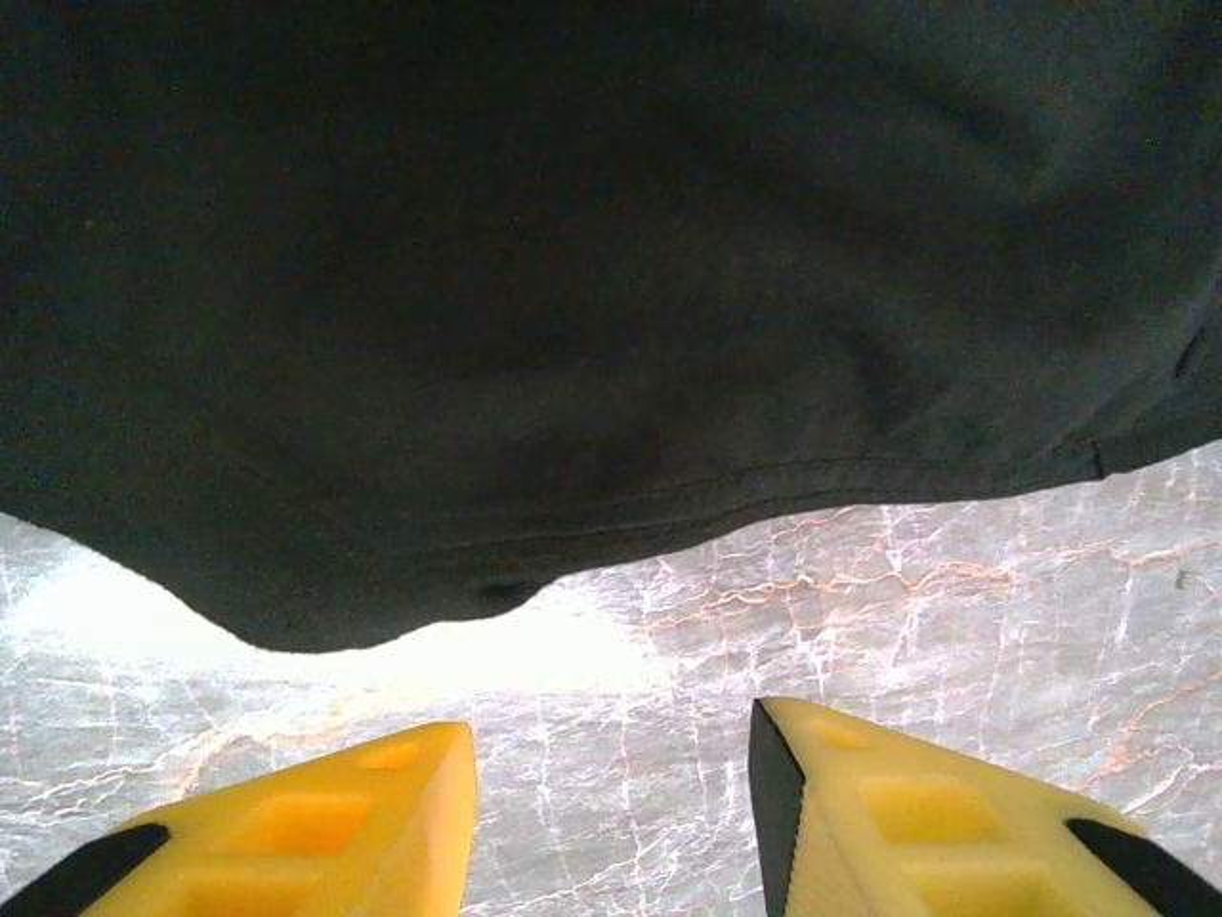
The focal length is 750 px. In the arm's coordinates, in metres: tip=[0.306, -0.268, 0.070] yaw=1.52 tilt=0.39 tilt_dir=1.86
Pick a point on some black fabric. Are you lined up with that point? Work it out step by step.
Black fabric: pixel (413, 314)
Where the gripper would land: (508, 557)
Error right in the image ~ -0.013 m
Error up in the image ~ 0.047 m
Image right, in the arm's axes = (cos(yaw), sin(yaw)) = (cos(1.52), sin(1.52)) = (0.051, 0.999)
Image up, in the arm's axes = (-sin(yaw), cos(yaw)) = (-0.999, 0.051)
Move = error right * image right + error up * image up = -0.013 * (0.051, 0.999) + 0.047 * (-0.999, 0.051) = (-0.048, -0.011) m
New position = tip + move = (0.306, -0.268) + (-0.048, -0.011) = (0.258, -0.279) m
Length of the move = sqrt((-0.048)**2 + (-0.011)**2) = 0.049 m
Lined up (within 0.02 m)? 0.049 >= 0.02, so no
